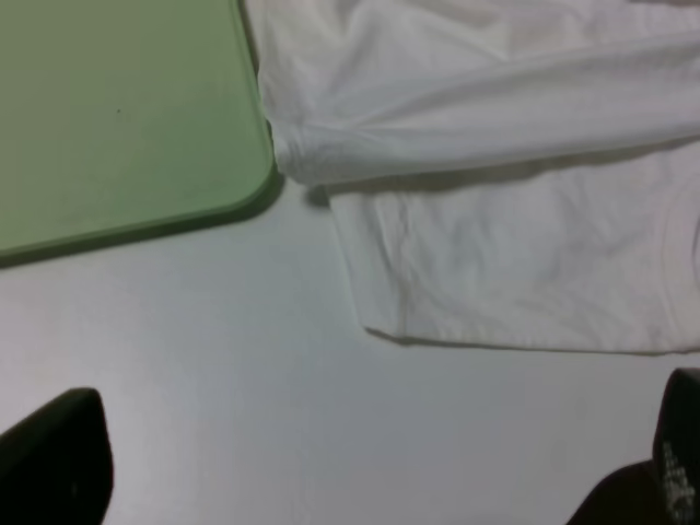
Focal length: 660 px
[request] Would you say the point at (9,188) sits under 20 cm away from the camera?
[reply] no
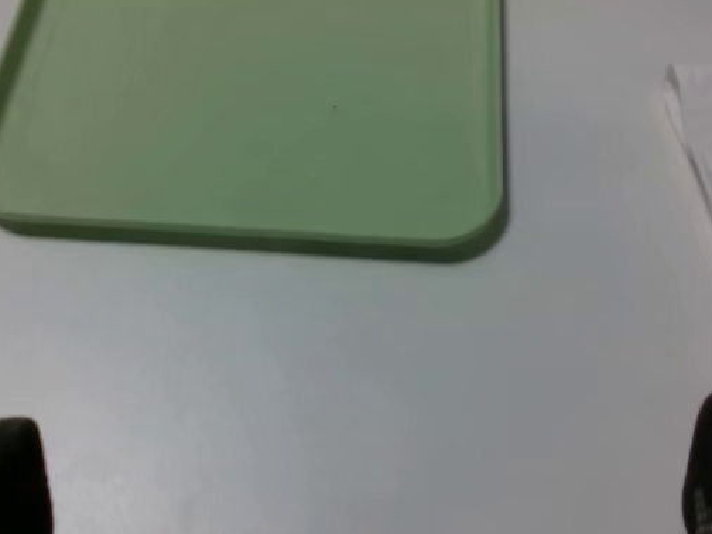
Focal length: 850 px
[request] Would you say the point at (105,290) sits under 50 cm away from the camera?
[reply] yes
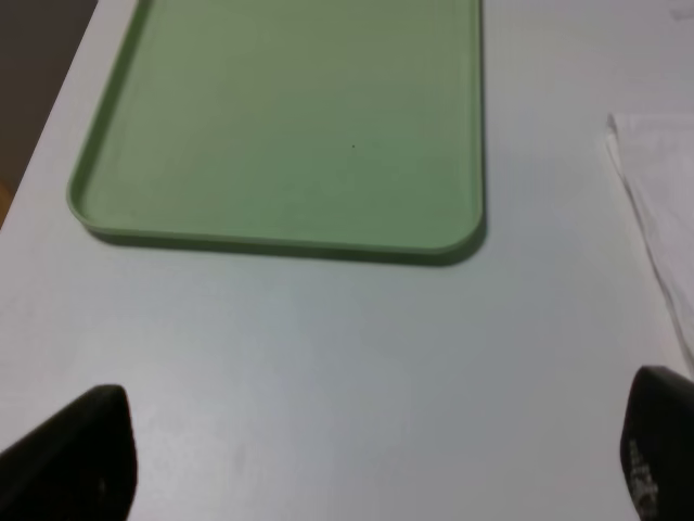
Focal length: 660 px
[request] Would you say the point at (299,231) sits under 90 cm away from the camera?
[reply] yes
